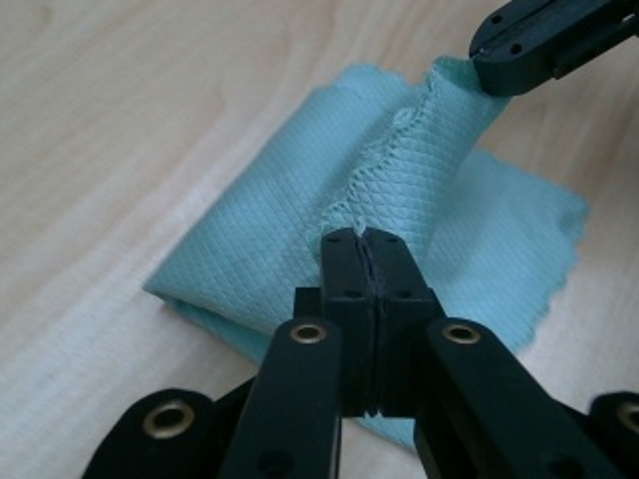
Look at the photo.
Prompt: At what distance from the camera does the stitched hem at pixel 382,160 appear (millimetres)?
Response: 110 mm.

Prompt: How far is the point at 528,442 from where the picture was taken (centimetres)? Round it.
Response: Maybe 5 cm.

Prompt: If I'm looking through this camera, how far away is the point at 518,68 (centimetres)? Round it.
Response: It's roughly 12 cm from the lens.

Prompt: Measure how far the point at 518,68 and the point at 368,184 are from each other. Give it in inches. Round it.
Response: Around 2 in.

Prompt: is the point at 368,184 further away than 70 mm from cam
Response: yes

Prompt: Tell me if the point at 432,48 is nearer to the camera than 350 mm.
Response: yes

